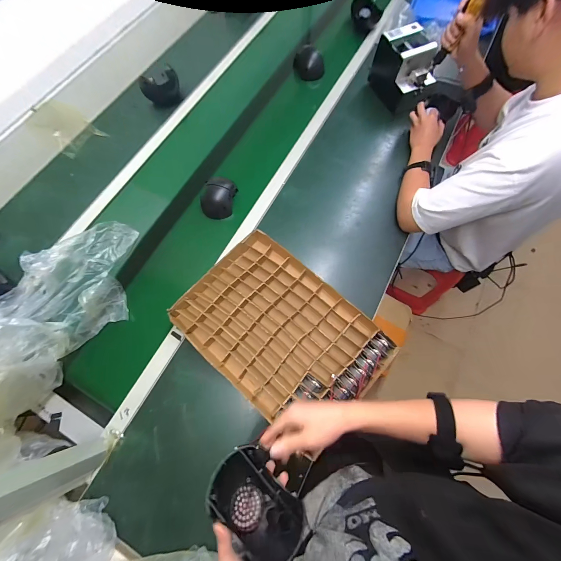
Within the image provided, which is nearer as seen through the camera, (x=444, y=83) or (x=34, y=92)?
(x=34, y=92)

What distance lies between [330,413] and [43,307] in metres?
0.795

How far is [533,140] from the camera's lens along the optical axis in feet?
1.568

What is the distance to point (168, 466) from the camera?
1.835 feet

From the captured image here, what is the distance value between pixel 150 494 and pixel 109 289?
1.616ft

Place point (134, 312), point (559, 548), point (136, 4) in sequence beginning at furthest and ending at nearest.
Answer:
point (134, 312), point (136, 4), point (559, 548)

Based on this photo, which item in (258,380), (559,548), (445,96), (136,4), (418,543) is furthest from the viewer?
(445,96)

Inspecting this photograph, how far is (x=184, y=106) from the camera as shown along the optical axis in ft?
3.051

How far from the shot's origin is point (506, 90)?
753 millimetres

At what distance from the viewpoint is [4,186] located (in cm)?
23.6

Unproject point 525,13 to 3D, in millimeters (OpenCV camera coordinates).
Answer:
(443, -483, 463)

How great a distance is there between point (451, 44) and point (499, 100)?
22.5 centimetres

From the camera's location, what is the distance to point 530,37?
0.472 metres

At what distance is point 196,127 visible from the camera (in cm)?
94.1

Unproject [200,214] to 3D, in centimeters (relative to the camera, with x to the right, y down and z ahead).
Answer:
(-25.6, -21.0, 81.8)

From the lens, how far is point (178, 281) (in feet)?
2.617

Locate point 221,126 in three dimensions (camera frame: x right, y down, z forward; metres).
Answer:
(-0.227, -0.594, 0.988)

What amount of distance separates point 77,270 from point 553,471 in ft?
3.170

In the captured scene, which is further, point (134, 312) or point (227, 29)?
point (227, 29)

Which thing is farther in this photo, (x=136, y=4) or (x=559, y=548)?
(x=136, y=4)

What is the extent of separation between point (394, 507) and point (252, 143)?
0.981 m

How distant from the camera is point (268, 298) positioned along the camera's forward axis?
0.653m

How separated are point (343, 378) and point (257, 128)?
2.803 feet
